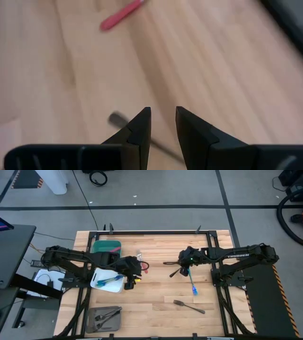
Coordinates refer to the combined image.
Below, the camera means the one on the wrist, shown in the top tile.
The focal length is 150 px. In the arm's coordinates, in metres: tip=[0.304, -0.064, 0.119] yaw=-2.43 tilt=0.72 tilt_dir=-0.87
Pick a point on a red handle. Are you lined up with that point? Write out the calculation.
Red handle: at (121, 15)
Going straight down, the gripper lands at: (156, 128)
Offset right in the picture ≈ -0.064 m
Offset up in the picture ≈ 0.204 m
Picture right, in the arm's axes = (cos(yaw), sin(yaw)) = (cos(-2.43), sin(-2.43)) = (-0.757, -0.653)
Picture up, in the arm's axes = (-sin(yaw), cos(yaw)) = (0.653, -0.757)
Move = offset right · picture right + offset up · picture up = -0.064 · (-0.757, -0.653) + 0.204 · (0.653, -0.757) = (0.182, -0.113) m
Target = tip + move = (0.304, -0.064) + (0.182, -0.113) = (0.486, -0.177) m
Length of the move = √(0.182² + (-0.113)²) = 0.214 m
Lined up (within 0.02 m)? 0.214 ≥ 0.02, so no
